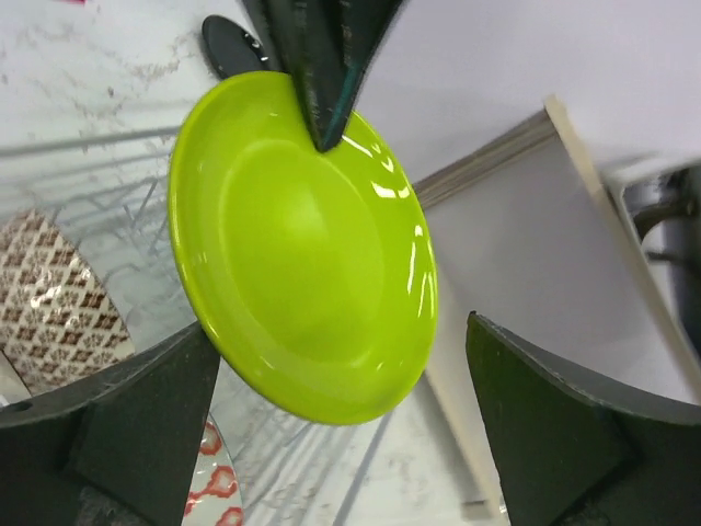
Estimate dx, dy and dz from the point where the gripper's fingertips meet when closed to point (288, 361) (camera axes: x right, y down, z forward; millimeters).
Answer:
(-22, 18, 20)

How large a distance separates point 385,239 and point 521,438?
5.76 inches

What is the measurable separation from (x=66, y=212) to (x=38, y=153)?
0.176 feet

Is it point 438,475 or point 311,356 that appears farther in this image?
point 438,475

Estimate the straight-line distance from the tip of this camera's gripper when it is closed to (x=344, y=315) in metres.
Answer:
0.054

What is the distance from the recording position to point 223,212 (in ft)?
0.541

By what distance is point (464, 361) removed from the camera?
0.698m

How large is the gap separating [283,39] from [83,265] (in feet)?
0.466

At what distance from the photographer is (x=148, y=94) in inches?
18.61

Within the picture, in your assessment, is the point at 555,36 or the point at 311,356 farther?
the point at 555,36

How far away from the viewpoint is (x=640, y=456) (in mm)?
60

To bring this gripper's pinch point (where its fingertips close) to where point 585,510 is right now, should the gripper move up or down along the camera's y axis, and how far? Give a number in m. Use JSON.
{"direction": "down", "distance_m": 0.023}

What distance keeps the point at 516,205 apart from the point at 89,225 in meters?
0.613

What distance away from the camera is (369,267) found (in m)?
0.224

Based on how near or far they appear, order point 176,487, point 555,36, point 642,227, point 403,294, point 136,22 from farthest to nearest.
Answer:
point 555,36
point 136,22
point 642,227
point 403,294
point 176,487

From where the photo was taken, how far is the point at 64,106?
0.384m

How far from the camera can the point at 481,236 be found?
750mm

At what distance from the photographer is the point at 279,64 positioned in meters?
0.188

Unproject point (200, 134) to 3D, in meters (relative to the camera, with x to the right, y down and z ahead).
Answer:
(-0.053, -0.047, 0.154)

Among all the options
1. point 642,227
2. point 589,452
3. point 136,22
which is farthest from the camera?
point 136,22

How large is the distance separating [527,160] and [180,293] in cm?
55.7

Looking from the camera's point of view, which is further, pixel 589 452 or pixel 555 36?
pixel 555 36

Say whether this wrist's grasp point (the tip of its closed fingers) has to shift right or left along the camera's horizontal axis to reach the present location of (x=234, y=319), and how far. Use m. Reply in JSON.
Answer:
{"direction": "left", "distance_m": 0.038}

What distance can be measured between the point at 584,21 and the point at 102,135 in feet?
2.096

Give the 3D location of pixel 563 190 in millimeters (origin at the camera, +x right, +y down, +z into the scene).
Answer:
(339, -117, 670)

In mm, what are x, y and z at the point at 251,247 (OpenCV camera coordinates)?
(-39, -7, 173)

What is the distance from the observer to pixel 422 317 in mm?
224
